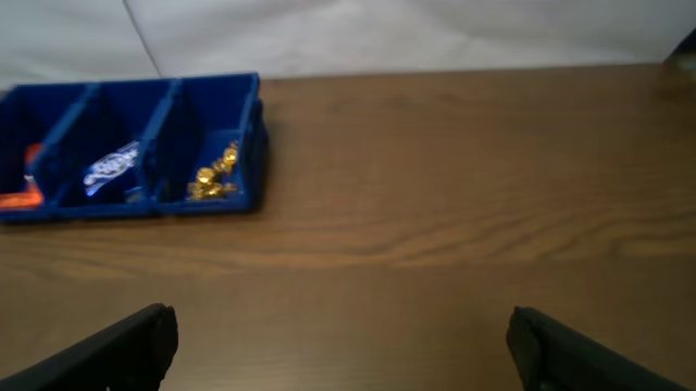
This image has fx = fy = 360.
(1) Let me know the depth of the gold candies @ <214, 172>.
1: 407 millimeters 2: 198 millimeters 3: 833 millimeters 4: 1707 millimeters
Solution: 1: 407 millimeters
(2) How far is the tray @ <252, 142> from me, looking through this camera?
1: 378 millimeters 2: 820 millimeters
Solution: 1: 378 millimeters
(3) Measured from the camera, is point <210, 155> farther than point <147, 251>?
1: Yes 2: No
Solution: 1: Yes
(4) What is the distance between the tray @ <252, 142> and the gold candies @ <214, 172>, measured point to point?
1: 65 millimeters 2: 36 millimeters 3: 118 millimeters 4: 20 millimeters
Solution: 1: 65 millimeters
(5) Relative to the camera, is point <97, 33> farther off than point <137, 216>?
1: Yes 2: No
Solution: 1: Yes
